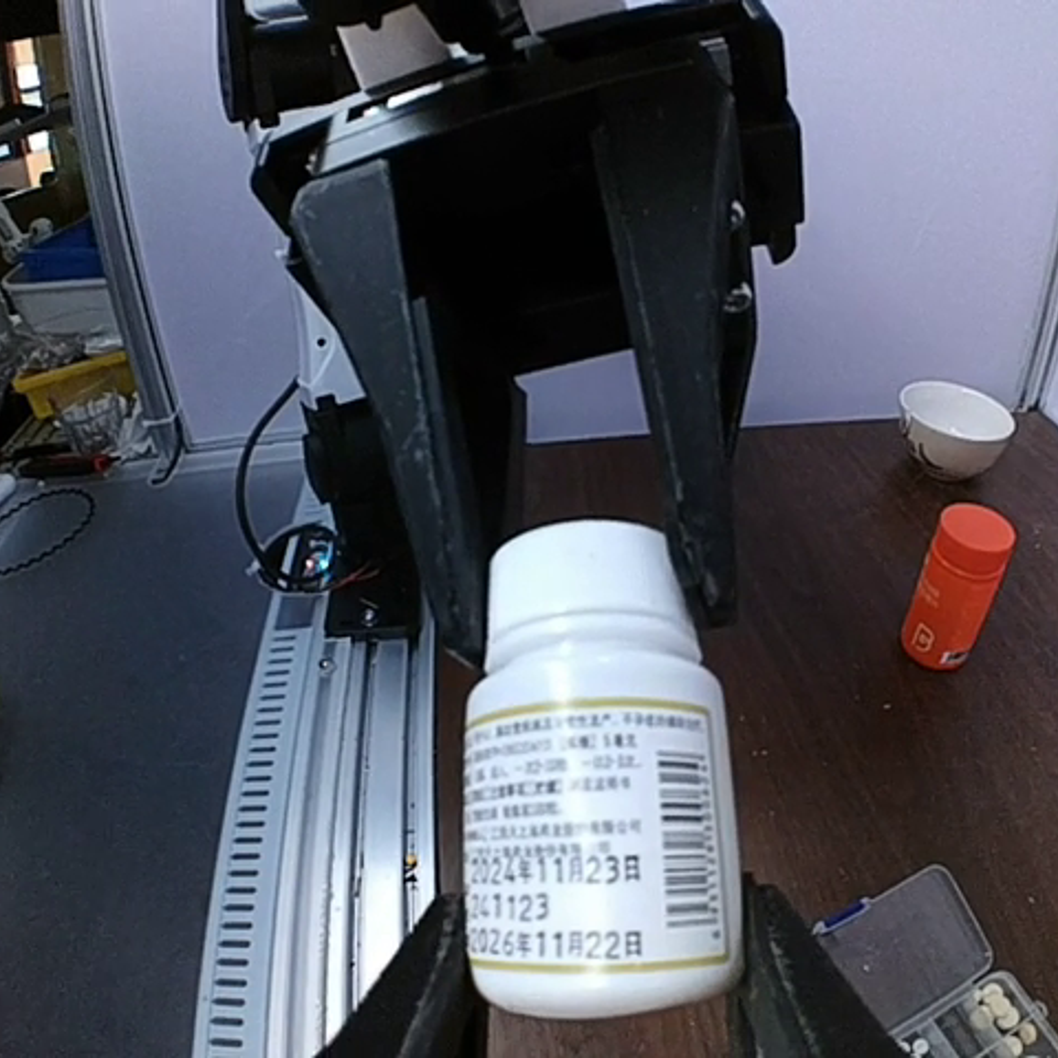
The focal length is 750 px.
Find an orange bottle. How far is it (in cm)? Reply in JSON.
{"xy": [973, 545], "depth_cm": 41.7}
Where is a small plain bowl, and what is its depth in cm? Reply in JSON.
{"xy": [973, 419], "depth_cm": 66.9}
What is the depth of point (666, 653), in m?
0.087
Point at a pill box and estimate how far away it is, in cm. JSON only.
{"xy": [915, 953], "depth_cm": 31.7}
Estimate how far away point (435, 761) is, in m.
0.428
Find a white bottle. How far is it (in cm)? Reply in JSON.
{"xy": [600, 803], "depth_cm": 7.6}
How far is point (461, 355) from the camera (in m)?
0.123
